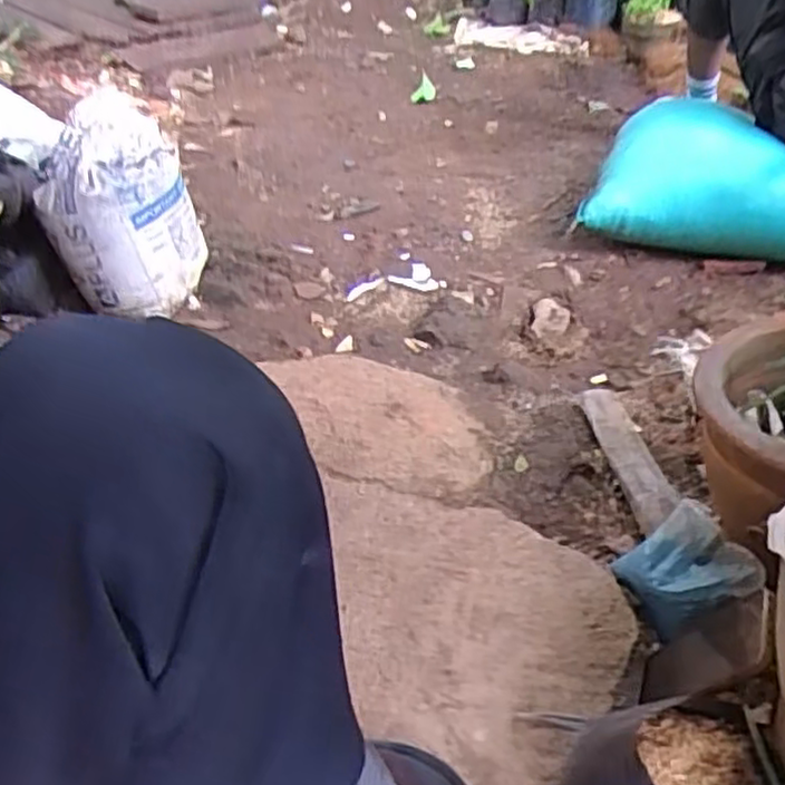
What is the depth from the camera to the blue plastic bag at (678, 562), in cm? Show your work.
Opposite edges: (647, 625), (745, 548)
Real span parallel to the image plane ≈ 13.4 cm
Span in pixels = √((745 - 647)² + (625 - 548)²) = 125 px
Focal length ≈ 790 px
Distance from the camera = focal length × real span / span in pixels = 790 × 13.4 / 125 = 84.7 cm
